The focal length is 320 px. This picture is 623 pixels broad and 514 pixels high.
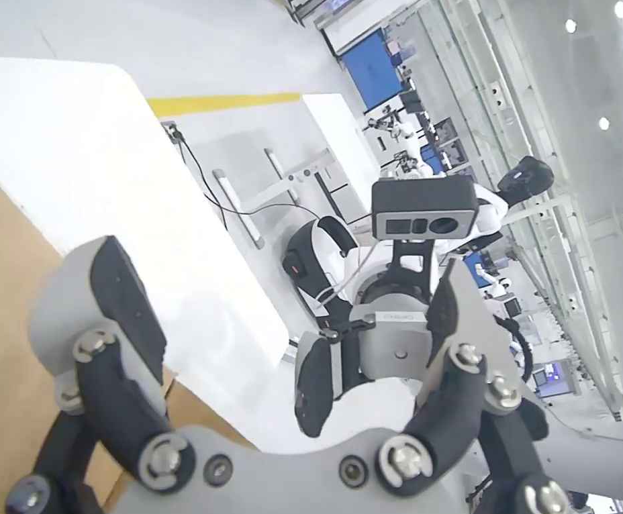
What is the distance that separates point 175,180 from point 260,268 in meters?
1.294

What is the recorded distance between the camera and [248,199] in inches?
75.49

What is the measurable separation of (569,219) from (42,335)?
6749mm

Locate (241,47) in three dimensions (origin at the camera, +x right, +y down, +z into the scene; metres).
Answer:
(-0.582, -1.753, 2.543)

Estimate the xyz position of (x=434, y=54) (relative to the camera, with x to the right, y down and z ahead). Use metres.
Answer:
(2.090, -3.447, 5.375)

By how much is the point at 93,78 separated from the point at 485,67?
6371 millimetres

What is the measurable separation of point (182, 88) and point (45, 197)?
1.709m

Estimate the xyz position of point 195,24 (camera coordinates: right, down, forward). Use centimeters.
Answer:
(-80.0, -160.9, 204.8)

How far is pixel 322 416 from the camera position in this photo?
201mm

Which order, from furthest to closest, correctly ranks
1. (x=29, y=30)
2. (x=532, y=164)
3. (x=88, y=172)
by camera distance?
(x=532, y=164), (x=29, y=30), (x=88, y=172)

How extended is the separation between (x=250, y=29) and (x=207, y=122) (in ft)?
5.470

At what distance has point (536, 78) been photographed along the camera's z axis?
4.766 meters

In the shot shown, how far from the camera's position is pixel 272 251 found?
1.977 metres

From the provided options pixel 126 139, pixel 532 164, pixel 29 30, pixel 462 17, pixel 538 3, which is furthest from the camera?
pixel 462 17

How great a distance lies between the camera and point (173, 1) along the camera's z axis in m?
1.906

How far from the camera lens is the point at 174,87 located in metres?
1.660

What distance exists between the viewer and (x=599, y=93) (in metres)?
4.559

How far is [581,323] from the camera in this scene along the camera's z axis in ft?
18.394

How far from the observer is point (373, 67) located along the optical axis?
17.706 ft

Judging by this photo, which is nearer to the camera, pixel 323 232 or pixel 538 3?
pixel 323 232

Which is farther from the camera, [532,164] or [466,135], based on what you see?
[466,135]

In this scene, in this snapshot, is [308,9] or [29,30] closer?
[29,30]

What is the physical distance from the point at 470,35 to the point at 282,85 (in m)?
3.957
